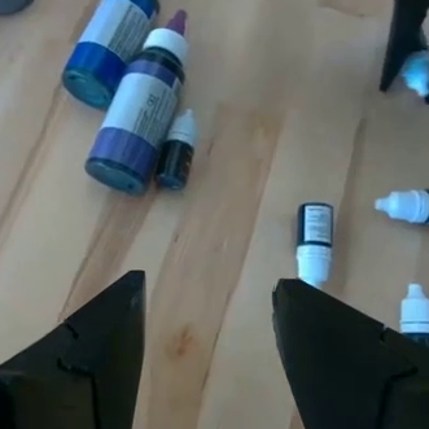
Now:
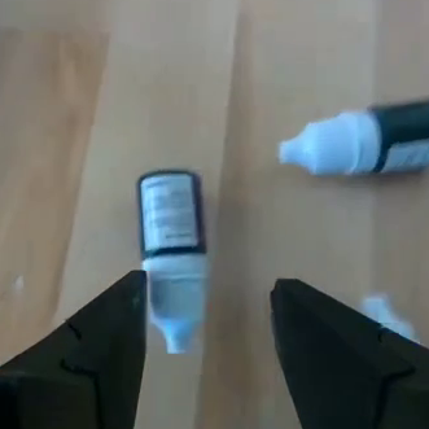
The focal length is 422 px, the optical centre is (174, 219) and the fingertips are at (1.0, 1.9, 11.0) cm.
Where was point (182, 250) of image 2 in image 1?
[322, 244]
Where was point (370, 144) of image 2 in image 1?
[424, 208]
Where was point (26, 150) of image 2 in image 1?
[233, 176]
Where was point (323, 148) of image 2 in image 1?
[399, 205]
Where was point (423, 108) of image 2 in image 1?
out of view
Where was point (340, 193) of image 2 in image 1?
[404, 232]
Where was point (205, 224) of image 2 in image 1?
[333, 233]
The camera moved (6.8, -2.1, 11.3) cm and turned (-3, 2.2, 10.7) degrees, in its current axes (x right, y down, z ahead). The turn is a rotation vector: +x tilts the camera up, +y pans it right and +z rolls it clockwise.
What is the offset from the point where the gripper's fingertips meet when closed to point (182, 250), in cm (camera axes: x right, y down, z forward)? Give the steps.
Match in image 1: (322, 244)
Lens distortion: small
With the camera's turn undone = (322, 244) rotated by (3, -2.2, -10.7) degrees = (304, 196)
Parallax in x = 304 - 182 = 122 px
Pixels from centre = 304 - 174 = 130 px
Depth = (focal length * move right - pixels from centre * move ahead) / parallax = (422 * 6.8 - 130 * 11.3) / 122 = (2869.6 - 1469) / 122 = 1400.6 / 122 = 11.5 cm
Right of the camera = (x - centre x) * depth / focal length = (182 - 174) * 11.5 / 422 = 0.2 cm
Down from the camera = (y - centre y) * depth / focal length = (250 - 219) * 11.5 / 422 = 0.8 cm
From the fingertips = (right, down, depth) - fingertips = (0.2, 0.8, 11.5) - (1.0, 1.9, 11.0) = (-0.8, -1.1, 0.5) cm
Between the fingers? maybe
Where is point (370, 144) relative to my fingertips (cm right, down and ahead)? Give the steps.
Match in image 1: (424, 208)
Lens distortion: small, but the point shifts too little to triangulate reliably
Depth: about 12.0 cm
Right of the camera = (x - centre x) * depth / focal length = (370 - 174) * 12.0 / 422 = 5.6 cm
Down from the camera = (y - centre y) * depth / focal length = (144 - 219) * 12.0 / 422 = -2.1 cm
From the fingertips = (right, down, depth) - fingertips = (5.6, -2.1, 12.0) - (1.0, 1.9, 11.0) = (4.6, -4.0, 1.0) cm
Between the fingers? no
